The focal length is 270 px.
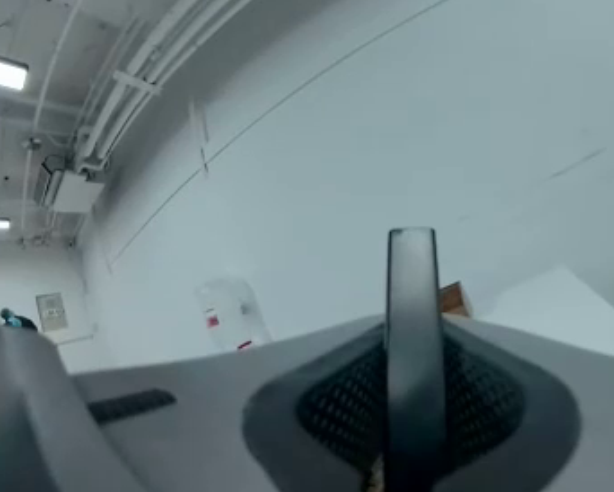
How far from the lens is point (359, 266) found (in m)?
1.385

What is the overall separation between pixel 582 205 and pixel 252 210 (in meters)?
1.817

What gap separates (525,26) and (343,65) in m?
1.020

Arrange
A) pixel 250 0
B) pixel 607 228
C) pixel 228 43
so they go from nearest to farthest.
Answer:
1. pixel 607 228
2. pixel 250 0
3. pixel 228 43

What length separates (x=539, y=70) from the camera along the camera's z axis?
0.717 meters

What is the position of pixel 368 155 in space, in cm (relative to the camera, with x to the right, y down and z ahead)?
(29.4, -45.1, 128.6)

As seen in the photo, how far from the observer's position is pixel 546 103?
73.1 cm

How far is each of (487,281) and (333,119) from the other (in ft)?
3.779

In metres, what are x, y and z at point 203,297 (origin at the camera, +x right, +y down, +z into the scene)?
(-0.631, 0.317, 1.768)

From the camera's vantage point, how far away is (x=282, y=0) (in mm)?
1592

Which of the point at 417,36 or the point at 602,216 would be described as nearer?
the point at 602,216

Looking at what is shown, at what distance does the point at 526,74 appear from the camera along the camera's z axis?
2.483 feet

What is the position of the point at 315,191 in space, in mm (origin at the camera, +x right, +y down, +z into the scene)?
(37, -296, 1502)

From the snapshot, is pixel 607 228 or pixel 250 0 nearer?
pixel 607 228

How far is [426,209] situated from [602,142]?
0.872 metres

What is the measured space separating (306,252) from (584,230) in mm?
1395

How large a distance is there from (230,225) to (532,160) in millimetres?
1842

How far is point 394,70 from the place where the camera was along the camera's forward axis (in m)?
1.149

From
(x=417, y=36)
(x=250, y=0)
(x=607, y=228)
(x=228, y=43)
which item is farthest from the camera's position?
(x=228, y=43)

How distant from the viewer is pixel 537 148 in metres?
0.796

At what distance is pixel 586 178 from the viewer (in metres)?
0.688

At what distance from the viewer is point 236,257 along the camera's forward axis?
6.368 feet

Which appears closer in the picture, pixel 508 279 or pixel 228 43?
pixel 508 279
